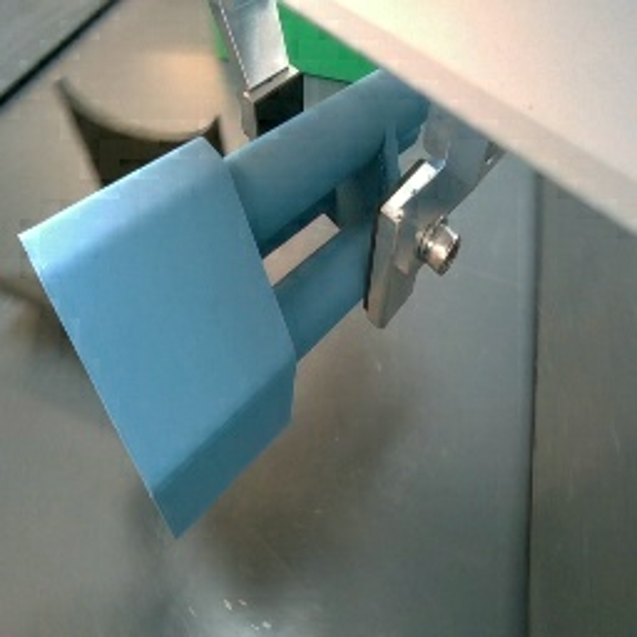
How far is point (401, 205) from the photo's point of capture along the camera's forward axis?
0.378ft

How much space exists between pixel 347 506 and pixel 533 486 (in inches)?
3.74

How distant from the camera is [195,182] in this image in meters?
0.10

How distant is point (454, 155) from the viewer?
11.6 centimetres

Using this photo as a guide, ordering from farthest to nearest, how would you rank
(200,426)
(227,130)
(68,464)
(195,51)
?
(195,51) → (227,130) → (68,464) → (200,426)

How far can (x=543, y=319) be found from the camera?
0.780ft

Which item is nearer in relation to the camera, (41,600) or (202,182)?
(202,182)

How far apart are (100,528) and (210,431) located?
0.15m

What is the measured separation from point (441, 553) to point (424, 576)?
12 mm

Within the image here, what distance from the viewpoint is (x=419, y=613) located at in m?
0.18

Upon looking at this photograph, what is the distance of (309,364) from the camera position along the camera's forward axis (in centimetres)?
24.1

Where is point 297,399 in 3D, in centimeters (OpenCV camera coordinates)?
(-0.8, 3.6, 23.1)

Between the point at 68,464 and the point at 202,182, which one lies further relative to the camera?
the point at 68,464

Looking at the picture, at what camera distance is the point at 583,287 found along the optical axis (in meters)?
0.23

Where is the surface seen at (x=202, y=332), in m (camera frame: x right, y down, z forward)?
(-0.027, 0.003, 0.096)

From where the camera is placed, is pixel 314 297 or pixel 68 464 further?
pixel 68 464

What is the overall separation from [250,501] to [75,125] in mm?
228

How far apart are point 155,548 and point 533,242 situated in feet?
0.94

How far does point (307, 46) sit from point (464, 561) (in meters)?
0.35

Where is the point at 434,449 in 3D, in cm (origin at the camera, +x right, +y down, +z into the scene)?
(6.8, 5.4, 21.4)

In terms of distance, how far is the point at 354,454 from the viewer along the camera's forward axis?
214 millimetres

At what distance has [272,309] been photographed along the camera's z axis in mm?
106

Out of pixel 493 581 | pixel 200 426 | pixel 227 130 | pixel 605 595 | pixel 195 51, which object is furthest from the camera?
pixel 195 51
